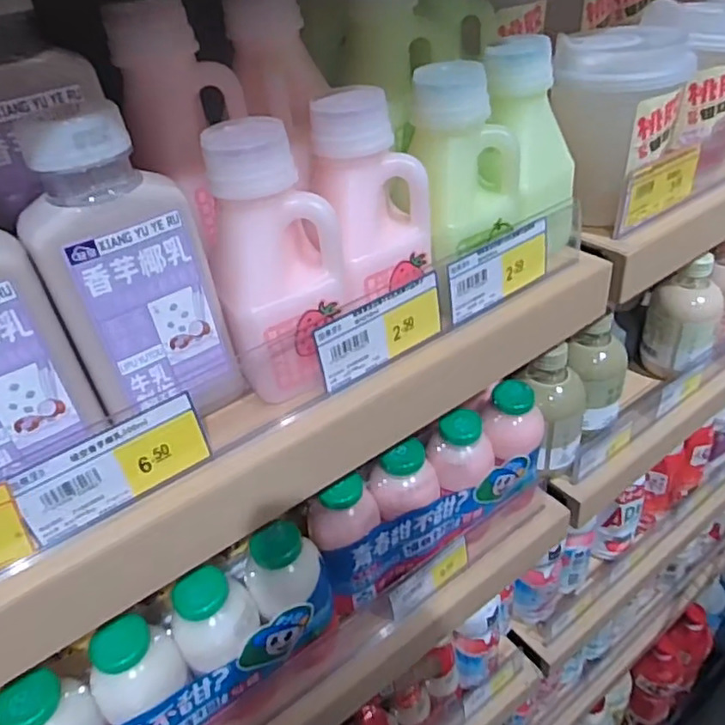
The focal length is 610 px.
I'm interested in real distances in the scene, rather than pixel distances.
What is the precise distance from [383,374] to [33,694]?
257mm

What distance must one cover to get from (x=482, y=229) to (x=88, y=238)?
0.205 metres

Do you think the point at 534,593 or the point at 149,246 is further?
the point at 534,593

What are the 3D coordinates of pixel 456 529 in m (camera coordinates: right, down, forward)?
(0.076, 0.135, 0.491)

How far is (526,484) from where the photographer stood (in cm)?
51.8

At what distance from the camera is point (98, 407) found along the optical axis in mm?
270

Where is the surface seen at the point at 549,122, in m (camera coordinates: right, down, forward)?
(0.113, -0.146, 0.368)

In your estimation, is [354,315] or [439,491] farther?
[439,491]

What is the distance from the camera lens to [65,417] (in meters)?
0.259

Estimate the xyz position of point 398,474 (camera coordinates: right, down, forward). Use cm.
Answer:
(2.6, 8.3, 44.7)

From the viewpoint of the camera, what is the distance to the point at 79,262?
9.62 inches

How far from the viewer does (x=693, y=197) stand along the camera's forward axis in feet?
1.459

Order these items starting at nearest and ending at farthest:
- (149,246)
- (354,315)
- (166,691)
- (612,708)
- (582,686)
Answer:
1. (149,246)
2. (354,315)
3. (166,691)
4. (582,686)
5. (612,708)

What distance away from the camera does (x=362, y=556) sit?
44.2cm

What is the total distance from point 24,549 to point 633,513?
73.4 cm

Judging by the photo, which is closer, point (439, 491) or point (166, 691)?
point (166, 691)

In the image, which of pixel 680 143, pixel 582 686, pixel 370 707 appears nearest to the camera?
pixel 680 143

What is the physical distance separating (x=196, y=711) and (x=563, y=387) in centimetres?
37.3

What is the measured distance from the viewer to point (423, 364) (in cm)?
34.8

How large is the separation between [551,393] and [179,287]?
36.8 centimetres

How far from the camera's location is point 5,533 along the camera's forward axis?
0.240 metres

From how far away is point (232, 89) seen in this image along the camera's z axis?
0.313m

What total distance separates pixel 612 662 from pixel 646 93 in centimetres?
99.7
